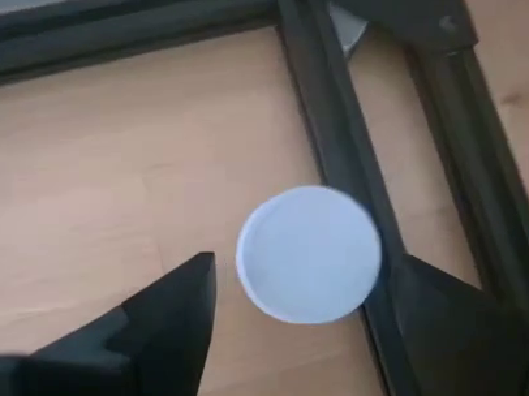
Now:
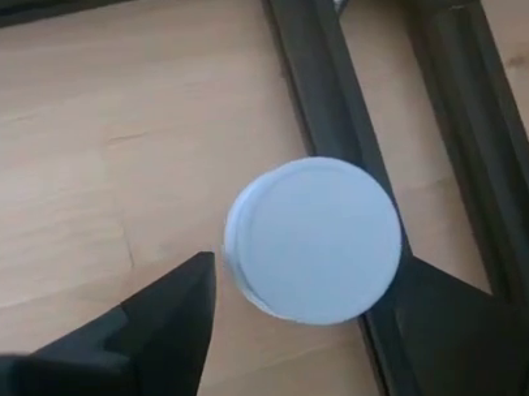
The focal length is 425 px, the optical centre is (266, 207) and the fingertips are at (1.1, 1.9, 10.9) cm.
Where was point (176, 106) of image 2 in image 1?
[206, 139]
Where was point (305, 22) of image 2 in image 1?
[318, 67]
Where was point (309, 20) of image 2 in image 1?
[322, 65]
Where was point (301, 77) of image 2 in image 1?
[314, 113]
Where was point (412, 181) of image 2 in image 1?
[414, 206]
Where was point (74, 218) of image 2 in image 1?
[116, 236]
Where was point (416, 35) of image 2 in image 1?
[418, 77]
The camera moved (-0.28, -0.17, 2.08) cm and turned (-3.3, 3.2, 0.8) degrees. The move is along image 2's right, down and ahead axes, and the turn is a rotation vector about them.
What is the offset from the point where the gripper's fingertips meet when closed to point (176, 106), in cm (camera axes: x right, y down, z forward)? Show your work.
In image 1: (206, 139)
Lens distortion: small
Without the rotation = (206, 139) rotated by (3.3, -3.2, -0.8) degrees = (180, 114)
Shift in y = 114 - 106 = 8 px, too small to triangulate
Depth ≈ 15.8 cm
Right of the camera = (x - centre x) * depth / focal length = (176 - 266) * 15.8 / 425 = -3.3 cm
Down from the camera = (y - centre y) * depth / focal length = (106 - 207) * 15.8 / 425 = -3.8 cm
Offset = (right, down, depth) - fingertips = (-3.3, -3.8, 15.8) - (1.1, 1.9, 10.9) = (-4.4, -5.7, 4.9) cm
Would the fingertips close on that exact spot? no
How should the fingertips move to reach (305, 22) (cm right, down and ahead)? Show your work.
In image 1: (318, 67)
Lens distortion: small
Without the rotation = (318, 67) rotated by (3.3, -3.2, -0.8) degrees = (293, 40)
Shift in y = 40 - 22 = 18 px
Pixels from centre = 40 - 207 = -167 px
Depth = (focal length * move down - pixels from centre * move ahead) / shift = (425 * (-0.17) - (-167) * 2.08) / 18 = (-72.25 - (-347.36)) / 18 = 275.11 / 18 = 15.3 cm
Right of the camera = (x - centre x) * depth / focal length = (305 - 266) * 15.3 / 425 = 1.4 cm
Down from the camera = (y - centre y) * depth / focal length = (22 - 207) * 15.3 / 425 = -6.7 cm
Offset = (right, down, depth) - fingertips = (1.4, -6.7, 15.3) - (1.1, 1.9, 10.9) = (0.3, -8.6, 4.4) cm
Would the fingertips close on that exact spot? no
